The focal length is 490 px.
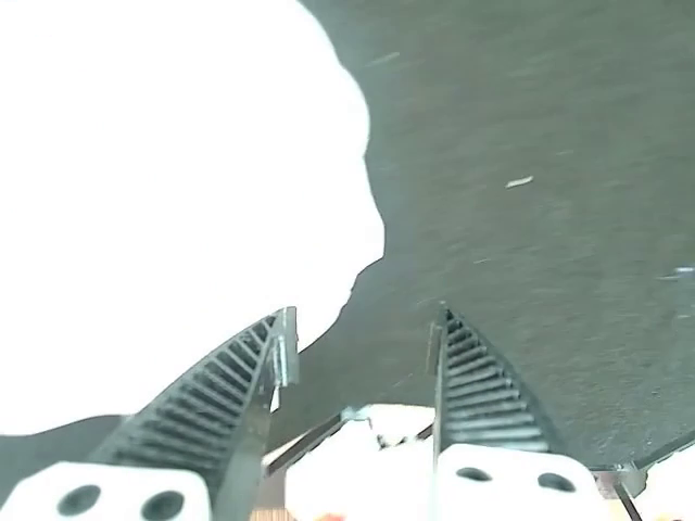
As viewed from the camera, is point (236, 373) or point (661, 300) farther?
point (661, 300)

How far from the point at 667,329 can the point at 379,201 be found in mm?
158

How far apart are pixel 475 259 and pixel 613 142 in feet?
0.203

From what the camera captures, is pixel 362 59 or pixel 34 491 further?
pixel 362 59

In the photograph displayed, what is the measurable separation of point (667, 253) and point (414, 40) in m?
0.140

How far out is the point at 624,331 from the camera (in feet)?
0.738

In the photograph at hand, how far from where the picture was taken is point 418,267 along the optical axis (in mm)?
189

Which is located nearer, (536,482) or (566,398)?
(536,482)

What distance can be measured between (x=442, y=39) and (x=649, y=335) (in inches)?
6.83

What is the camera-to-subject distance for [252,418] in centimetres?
9.8

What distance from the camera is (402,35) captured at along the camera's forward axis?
0.140 metres

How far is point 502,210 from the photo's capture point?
179mm

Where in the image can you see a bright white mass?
(164, 195)

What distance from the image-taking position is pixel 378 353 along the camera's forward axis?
21.3 cm

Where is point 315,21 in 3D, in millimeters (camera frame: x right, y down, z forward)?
(-9, -65, 134)

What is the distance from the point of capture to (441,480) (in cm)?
7.4

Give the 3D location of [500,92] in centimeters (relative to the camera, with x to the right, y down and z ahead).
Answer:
(4.8, -5.2, 15.4)

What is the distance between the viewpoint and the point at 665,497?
311 mm
